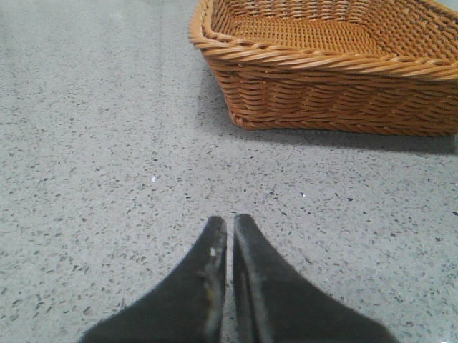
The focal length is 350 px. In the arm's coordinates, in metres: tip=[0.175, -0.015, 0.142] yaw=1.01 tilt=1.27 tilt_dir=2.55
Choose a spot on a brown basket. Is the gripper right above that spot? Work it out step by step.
Brown basket: pixel (355, 66)
Spot straight below the gripper: (216, 317)
Gap right in the image ≈ 0.068 m
Gap up in the image ≈ 0.117 m
Image right, in the arm's axes = (cos(yaw), sin(yaw)) = (cos(1.01), sin(1.01)) = (0.532, 0.847)
Image up, in the arm's axes = (-sin(yaw), cos(yaw)) = (-0.847, 0.532)
Move = gap right × image right + gap up × image up = 0.068 × (0.532, 0.847) + 0.117 × (-0.847, 0.532) = (-0.063, 0.120) m
Target = tip + move = (0.175, -0.015) + (-0.063, 0.120) = (0.112, 0.105) m
Length of the move = √((-0.063)² + 0.120²) = 0.136 m
Lined up (within 0.02 m)? 0.136 ≥ 0.02, so no
